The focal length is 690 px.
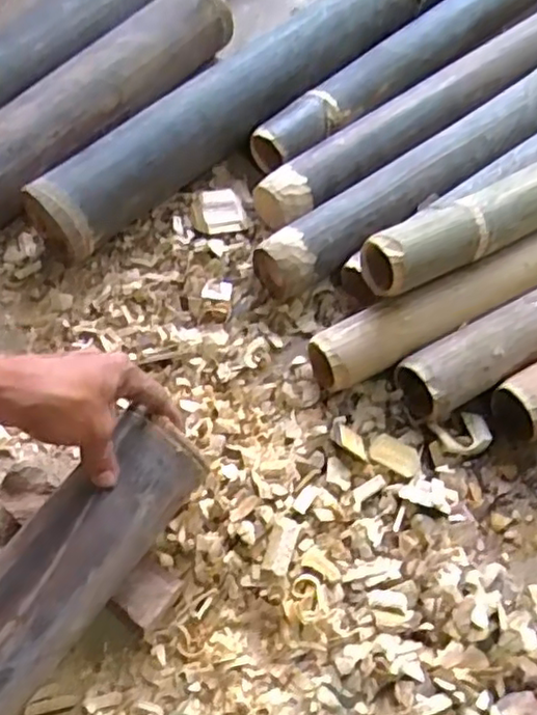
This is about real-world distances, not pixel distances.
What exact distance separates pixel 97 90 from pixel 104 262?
16.3 centimetres

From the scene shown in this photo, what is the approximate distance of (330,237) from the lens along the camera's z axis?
0.623 metres

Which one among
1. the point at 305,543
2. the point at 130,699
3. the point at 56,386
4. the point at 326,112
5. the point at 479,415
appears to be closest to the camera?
the point at 56,386

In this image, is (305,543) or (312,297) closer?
(305,543)

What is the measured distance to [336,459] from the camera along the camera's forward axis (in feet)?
1.856

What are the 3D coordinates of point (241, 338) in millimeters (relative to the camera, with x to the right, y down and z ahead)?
(-24, -16, 621)

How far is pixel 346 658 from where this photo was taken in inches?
19.88

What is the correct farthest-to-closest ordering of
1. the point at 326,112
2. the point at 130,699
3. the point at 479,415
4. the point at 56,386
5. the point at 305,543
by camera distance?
the point at 326,112, the point at 479,415, the point at 305,543, the point at 130,699, the point at 56,386

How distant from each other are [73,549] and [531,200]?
0.461 m

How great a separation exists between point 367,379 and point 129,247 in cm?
26.0

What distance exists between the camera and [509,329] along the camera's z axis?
1.914ft

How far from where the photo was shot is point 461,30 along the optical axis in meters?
0.741

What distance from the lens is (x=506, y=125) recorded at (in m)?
0.681

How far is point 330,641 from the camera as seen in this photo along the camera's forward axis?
0.508 m

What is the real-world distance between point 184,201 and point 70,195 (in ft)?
0.384

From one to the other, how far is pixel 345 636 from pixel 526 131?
1.633 ft

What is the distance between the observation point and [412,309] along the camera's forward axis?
582mm

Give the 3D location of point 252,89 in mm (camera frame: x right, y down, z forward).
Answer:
(-15, -250, 666)

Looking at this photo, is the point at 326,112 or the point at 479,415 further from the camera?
the point at 326,112

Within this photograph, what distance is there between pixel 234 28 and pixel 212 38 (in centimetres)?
5.3

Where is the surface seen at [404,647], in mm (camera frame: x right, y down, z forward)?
(102, 217, 509)

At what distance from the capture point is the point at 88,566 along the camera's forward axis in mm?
440
